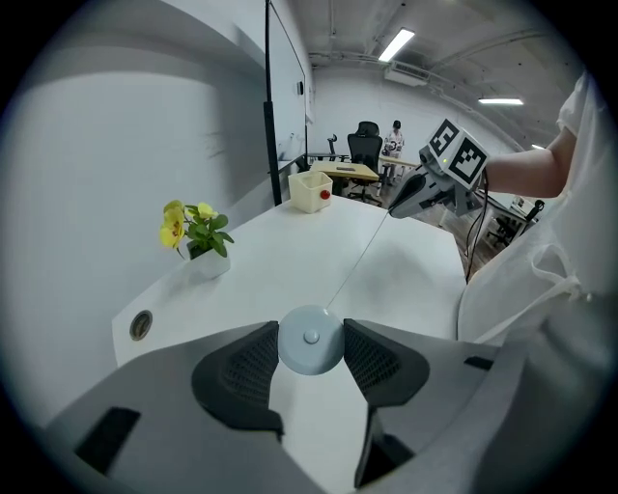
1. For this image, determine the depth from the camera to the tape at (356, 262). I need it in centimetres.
29.6 cm
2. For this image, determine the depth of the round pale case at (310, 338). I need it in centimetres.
8.8 cm
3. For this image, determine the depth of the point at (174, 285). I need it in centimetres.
24.4 cm
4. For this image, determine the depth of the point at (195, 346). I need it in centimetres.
4.5 cm
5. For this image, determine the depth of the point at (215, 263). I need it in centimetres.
24.6 cm
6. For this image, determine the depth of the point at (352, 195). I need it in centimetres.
257.7 cm
